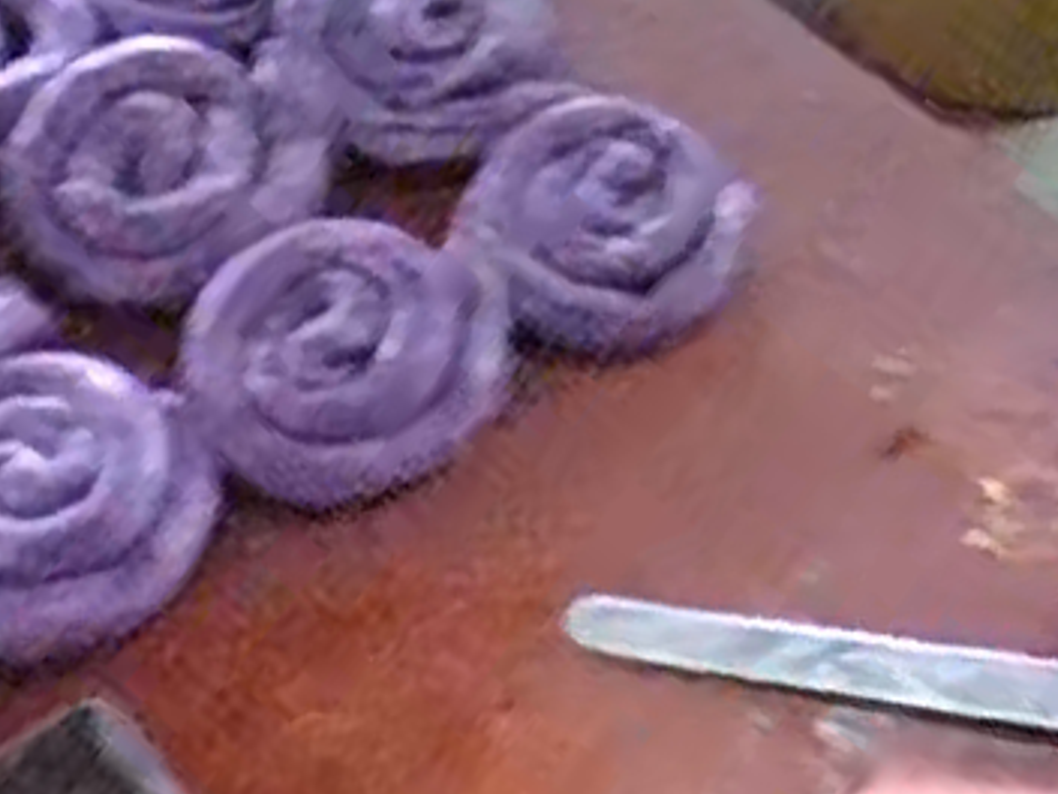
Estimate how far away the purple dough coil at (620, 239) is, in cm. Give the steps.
Opposite edges: (512, 128), (698, 322)
True span: about 10.4 cm
Apparent span = sqrt((698 - 512)^2 + (322 - 128)^2) = 269 px
Focal length: about 1950 px
Distance from the camera = focal length * true span / apparent span = 1950 * 10.4 / 269 = 75.4 cm
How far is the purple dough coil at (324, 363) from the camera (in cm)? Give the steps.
Opposite edges: (177, 363), (513, 363)
True span: about 12.2 cm
Apparent span = 513 - 177 = 336 px
Distance from the camera = focal length * true span / apparent span = 1950 * 12.2 / 336 = 70.8 cm
